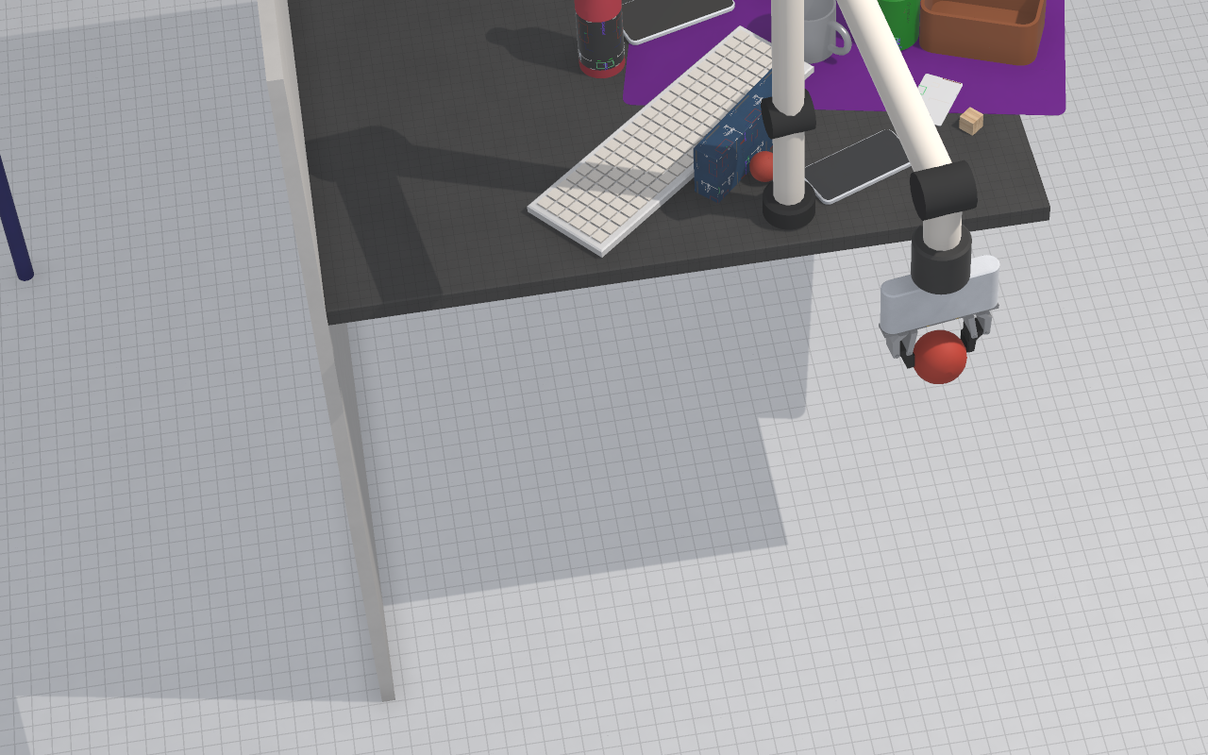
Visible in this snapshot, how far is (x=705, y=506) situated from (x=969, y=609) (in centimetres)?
44.7

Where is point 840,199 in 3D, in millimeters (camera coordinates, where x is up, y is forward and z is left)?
(232, 4047, -308)

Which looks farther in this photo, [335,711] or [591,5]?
[335,711]

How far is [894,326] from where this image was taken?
3365 millimetres

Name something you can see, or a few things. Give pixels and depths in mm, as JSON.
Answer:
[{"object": "phone", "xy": [667, 16], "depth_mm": 4275}, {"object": "card", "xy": [938, 95], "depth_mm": 4161}]

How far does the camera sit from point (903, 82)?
10.893 ft

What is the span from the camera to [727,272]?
514.3cm

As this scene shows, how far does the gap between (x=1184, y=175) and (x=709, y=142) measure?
4.868 feet

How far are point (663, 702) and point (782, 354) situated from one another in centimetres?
69.9

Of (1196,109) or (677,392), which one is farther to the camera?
(1196,109)

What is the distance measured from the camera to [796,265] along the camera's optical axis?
16.880 ft

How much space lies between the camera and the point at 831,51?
13.781ft

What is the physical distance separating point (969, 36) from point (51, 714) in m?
1.70

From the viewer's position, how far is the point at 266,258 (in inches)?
205.35

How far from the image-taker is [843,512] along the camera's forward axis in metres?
4.81

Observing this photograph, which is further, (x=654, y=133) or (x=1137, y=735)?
(x=1137, y=735)

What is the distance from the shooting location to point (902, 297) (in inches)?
131.32

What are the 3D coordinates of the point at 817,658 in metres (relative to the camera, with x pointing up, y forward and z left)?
(-0.419, 4.637, -0.319)
